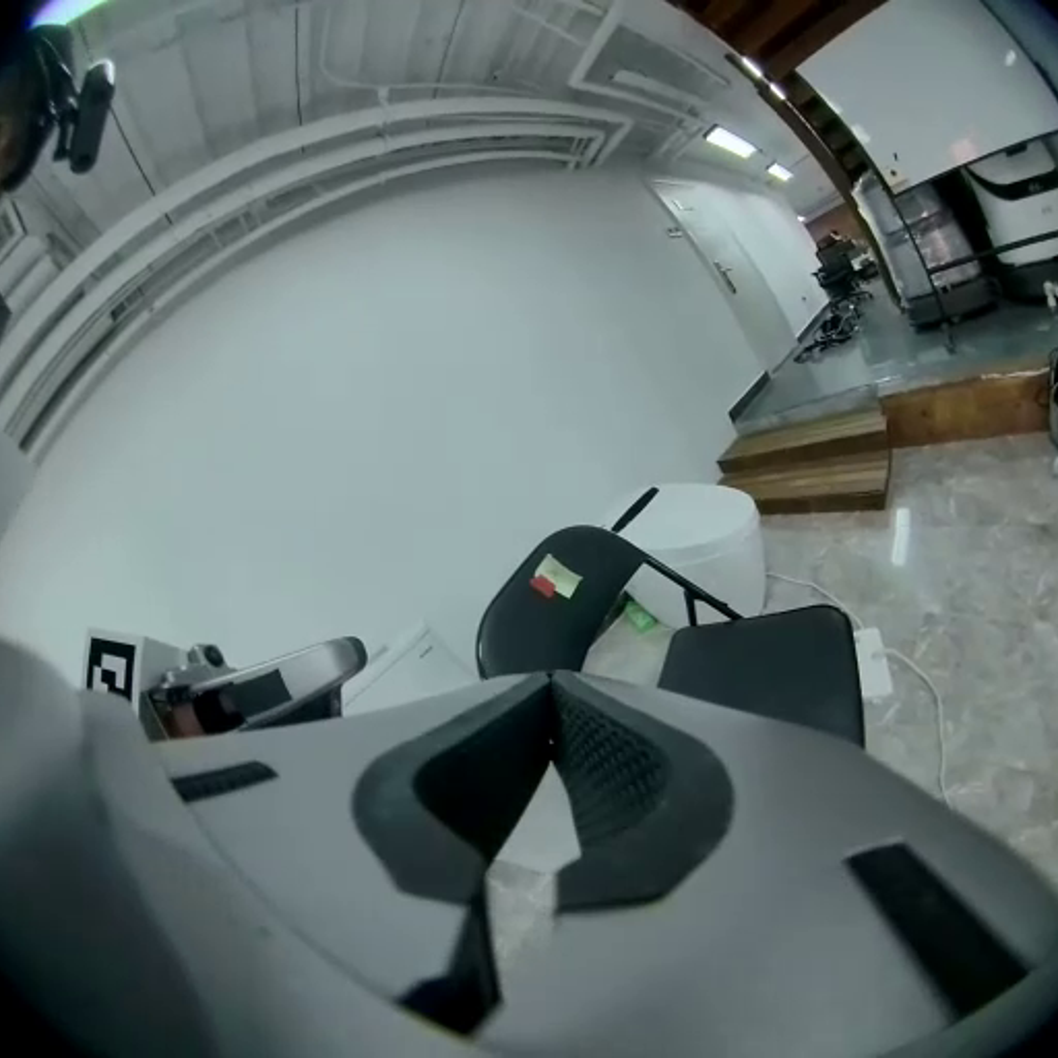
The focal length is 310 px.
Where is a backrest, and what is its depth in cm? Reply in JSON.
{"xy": [548, 627], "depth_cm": 51.1}
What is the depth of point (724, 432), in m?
2.00
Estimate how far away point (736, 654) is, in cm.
56.2
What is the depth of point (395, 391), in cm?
117.8
